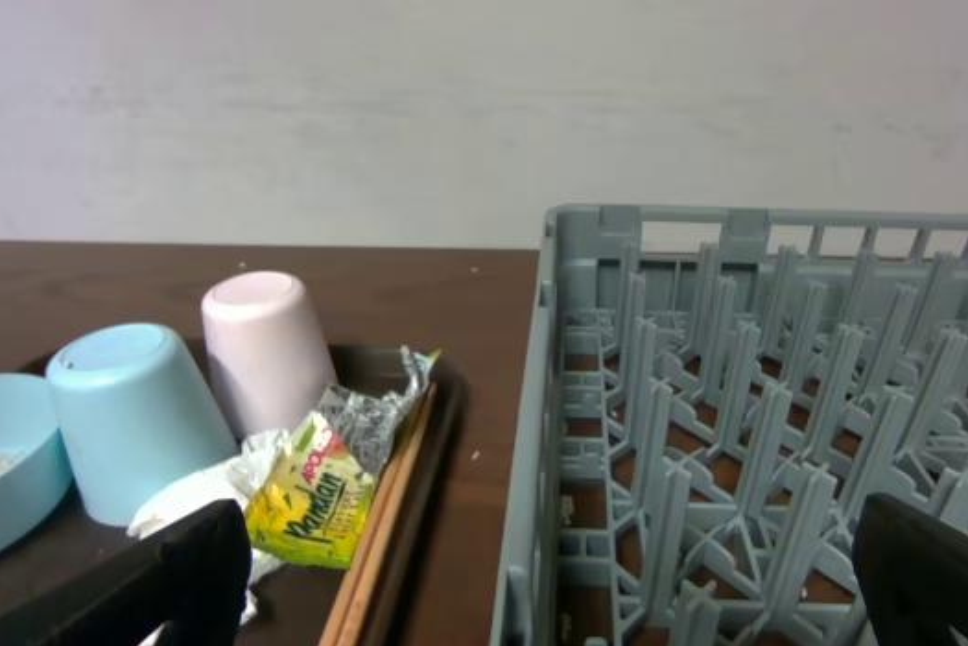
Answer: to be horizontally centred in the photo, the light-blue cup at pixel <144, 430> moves right.
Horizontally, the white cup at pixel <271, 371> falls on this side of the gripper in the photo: left
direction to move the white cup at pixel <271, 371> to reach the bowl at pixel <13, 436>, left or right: left
